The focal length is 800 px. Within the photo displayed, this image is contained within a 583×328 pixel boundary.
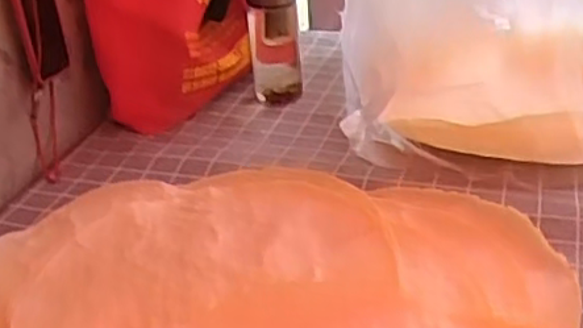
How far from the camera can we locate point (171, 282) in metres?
0.772

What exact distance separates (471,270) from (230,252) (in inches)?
9.40

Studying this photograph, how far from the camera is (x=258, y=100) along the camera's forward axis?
1.155 metres

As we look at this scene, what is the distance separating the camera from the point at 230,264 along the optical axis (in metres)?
0.795

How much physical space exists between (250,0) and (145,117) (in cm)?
22.4

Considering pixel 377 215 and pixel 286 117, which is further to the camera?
pixel 286 117

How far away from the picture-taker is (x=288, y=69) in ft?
3.819

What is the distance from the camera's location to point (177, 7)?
108.8 centimetres

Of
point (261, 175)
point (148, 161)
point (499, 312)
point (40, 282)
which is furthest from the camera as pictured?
point (148, 161)

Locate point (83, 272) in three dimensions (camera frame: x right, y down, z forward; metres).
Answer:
(-0.209, 0.108, 0.814)

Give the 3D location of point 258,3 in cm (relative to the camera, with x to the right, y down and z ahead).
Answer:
(-4.6, -22.3, 111.2)

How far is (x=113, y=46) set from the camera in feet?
3.571

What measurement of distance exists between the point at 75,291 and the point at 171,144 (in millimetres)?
316

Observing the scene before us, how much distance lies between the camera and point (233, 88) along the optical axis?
1206 mm

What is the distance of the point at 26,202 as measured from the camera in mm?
968

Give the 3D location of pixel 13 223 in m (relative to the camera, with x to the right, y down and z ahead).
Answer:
(-0.319, 0.068, 0.934)

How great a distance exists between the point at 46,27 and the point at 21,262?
0.341 m

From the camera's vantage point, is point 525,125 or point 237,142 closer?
point 525,125

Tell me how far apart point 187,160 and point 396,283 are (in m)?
0.375

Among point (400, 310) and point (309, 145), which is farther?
point (309, 145)

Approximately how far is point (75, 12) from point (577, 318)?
0.739 metres

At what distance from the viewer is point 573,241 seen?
2.599 ft

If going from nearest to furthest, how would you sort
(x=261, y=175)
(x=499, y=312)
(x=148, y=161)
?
(x=499, y=312)
(x=261, y=175)
(x=148, y=161)
